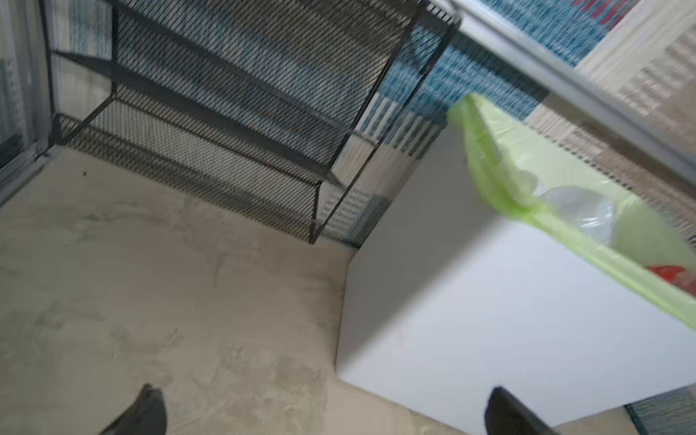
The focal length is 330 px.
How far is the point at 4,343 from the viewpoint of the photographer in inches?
11.24

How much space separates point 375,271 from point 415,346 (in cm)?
11.3

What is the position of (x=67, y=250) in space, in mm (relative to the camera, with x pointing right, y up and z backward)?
(-332, -36, -366)

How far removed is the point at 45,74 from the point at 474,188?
0.53 metres

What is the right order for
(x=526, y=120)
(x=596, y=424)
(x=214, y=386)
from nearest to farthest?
(x=214, y=386), (x=526, y=120), (x=596, y=424)

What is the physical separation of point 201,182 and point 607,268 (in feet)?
1.70

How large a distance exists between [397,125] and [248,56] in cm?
22.9

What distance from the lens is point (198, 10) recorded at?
389 mm

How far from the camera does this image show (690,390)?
0.68 meters

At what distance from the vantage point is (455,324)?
317mm

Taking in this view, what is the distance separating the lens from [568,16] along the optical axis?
401 millimetres

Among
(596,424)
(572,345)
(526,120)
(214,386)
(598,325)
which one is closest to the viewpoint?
(598,325)

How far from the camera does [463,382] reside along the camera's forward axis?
378mm

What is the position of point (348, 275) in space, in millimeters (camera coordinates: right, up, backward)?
(-2, -90, -541)

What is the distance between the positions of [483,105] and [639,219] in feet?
0.89

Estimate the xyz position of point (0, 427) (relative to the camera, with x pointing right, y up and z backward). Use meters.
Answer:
(-0.287, -0.163, -0.252)

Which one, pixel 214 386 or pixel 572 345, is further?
pixel 214 386

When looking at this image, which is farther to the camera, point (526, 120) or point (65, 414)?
point (526, 120)

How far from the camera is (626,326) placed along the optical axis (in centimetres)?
28.5

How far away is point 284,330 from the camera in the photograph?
1.435 feet

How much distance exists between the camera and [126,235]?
0.41m

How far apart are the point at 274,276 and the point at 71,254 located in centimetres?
24.9

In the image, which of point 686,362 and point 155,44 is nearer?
point 686,362
